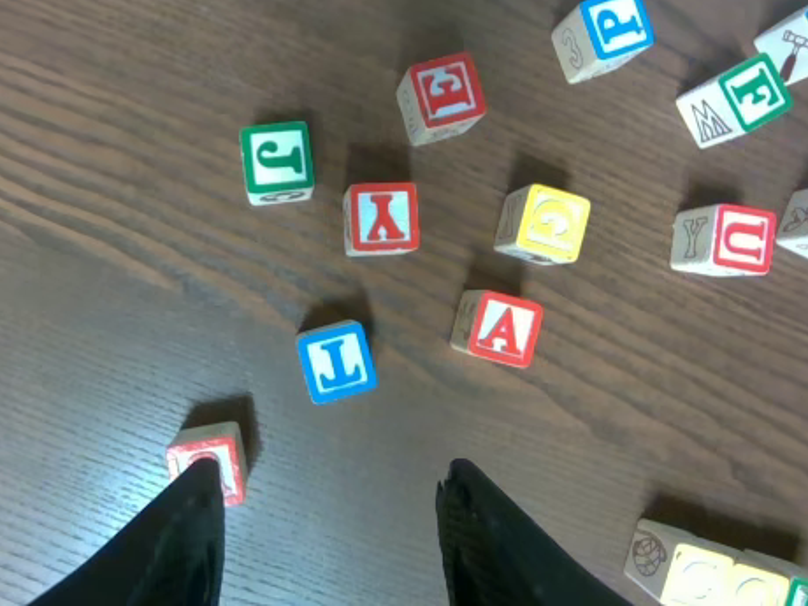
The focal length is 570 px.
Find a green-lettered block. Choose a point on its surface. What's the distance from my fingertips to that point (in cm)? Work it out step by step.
Where the fingertips would meet: pixel (321, 492), depth ~ 9.5 cm
Green-lettered block: pixel (274, 143), depth ~ 25.1 cm
Ahead = object depth - fingertip depth = 25.1 - 9.5 = 15.6 cm
Right of the fingertips ~ -2.2 cm
Down from the fingertips ~ -9.8 cm
Distance = sqrt(ahead**2 + right**2 + down**2) = sqrt(15.6**2 + (-2.2)**2 + (-9.8)**2) = 18.6 cm
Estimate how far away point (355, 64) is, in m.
0.285
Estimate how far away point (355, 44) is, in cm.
28.5
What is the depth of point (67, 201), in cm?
27.4
